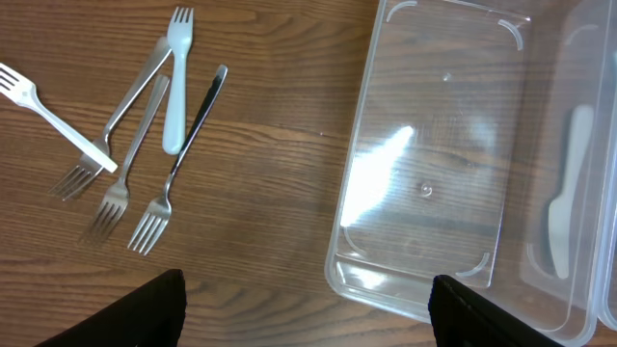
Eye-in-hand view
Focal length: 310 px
The gripper is lined up with the white plastic utensil at (180,24) once it moves 133 millimetres left and 70 millimetres up.
Measured from the fingertips, the metal fork at (155,220) is 260 millimetres away.
Along where the gripper points, the separation between its tips and the white plastic utensil at (180,24) is 286 millimetres.
